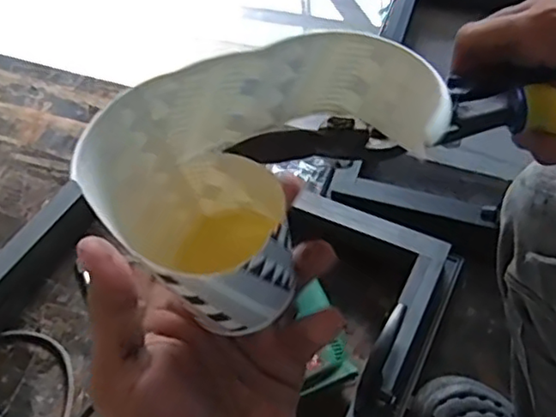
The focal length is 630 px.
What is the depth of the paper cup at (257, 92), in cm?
26.1
